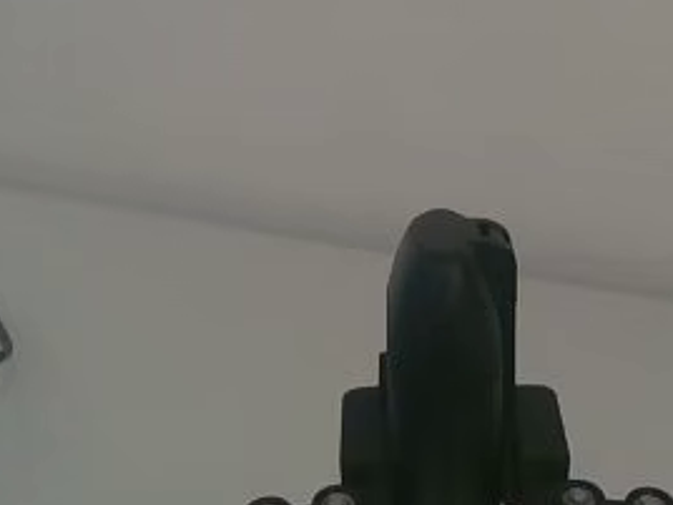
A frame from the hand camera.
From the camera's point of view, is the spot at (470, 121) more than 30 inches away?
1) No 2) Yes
1)
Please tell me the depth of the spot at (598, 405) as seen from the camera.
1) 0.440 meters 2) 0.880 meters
1)
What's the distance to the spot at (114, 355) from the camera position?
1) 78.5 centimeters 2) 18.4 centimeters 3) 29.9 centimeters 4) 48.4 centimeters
4)
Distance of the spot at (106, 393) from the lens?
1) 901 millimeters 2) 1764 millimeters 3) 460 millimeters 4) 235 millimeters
3)
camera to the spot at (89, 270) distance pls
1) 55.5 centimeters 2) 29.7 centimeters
1)
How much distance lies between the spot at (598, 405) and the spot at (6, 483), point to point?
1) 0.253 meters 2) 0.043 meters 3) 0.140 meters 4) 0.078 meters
1)
